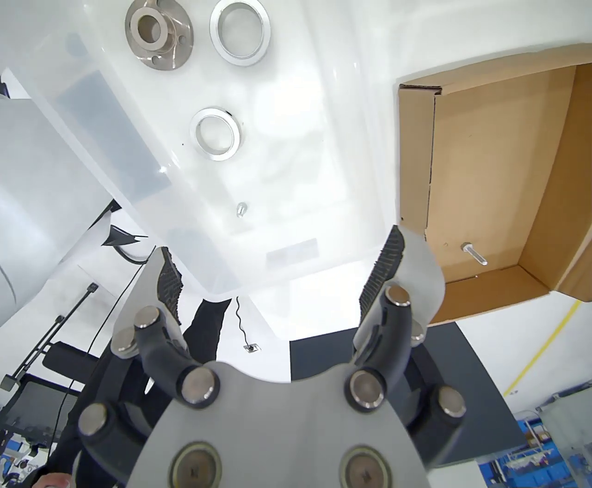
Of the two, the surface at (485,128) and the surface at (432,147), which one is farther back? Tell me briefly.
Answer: The more distant is the surface at (485,128).
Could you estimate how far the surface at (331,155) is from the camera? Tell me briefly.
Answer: That's 244 mm.
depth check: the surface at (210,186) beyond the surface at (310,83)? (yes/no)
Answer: yes
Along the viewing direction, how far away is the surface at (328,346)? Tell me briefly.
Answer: Depth: 1011 mm.
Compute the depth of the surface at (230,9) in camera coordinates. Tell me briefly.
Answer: Looks like 168 mm.
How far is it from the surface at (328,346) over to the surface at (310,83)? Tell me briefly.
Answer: The distance is about 1049 mm.
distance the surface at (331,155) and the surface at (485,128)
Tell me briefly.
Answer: I'd say 174 mm.
